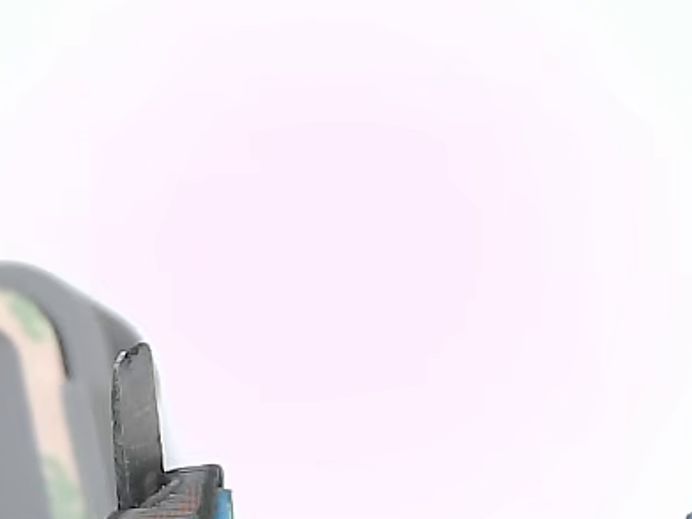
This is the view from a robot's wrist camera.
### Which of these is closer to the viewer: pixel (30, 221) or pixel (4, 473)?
Pixel (4, 473) is nearer.

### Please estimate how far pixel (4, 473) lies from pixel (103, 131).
They're about 12.7cm apart.

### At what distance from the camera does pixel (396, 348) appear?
It's about 34.4cm away.

